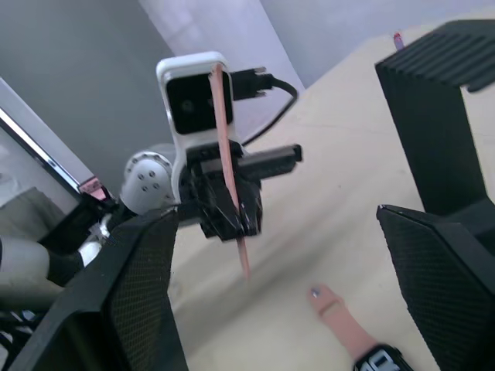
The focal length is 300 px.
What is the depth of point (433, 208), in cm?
24.8
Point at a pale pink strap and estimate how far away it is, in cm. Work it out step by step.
Location: (329, 305)
Edge pixels: (330, 327), (349, 312)
Apparent size = sqrt((349 - 330)^2 + (327 - 312)^2) = 24 px
Physical size: about 2.0 cm
Depth = focal length * physical size / apparent size = 300 * 2.0 / 24 = 25.0 cm
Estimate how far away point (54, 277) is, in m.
0.322
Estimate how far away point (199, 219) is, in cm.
20.6
